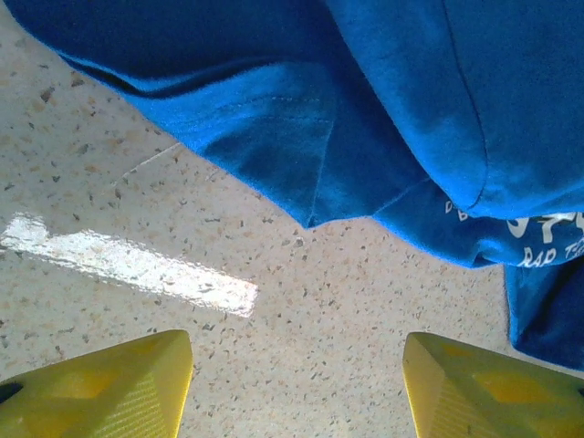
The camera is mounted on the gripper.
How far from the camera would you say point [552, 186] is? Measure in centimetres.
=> 15.8 cm.
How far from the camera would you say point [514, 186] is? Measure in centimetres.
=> 15.4 cm.
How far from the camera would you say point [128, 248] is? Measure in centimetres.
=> 13.0 cm.
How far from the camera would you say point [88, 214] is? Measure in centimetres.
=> 11.9 cm.
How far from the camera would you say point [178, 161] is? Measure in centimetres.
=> 12.6 cm.
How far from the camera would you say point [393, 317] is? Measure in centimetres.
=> 22.6 cm.
